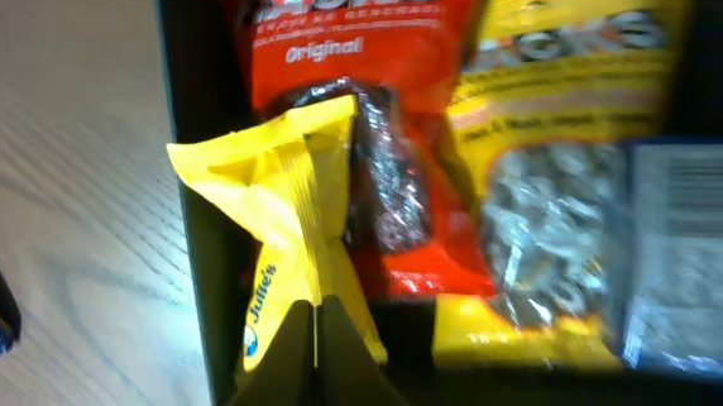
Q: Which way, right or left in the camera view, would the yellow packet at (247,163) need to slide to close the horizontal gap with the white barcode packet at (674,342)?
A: right
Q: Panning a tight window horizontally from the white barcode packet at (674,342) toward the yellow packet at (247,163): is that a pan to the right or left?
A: left
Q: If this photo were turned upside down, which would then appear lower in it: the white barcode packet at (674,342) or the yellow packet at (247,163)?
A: the yellow packet
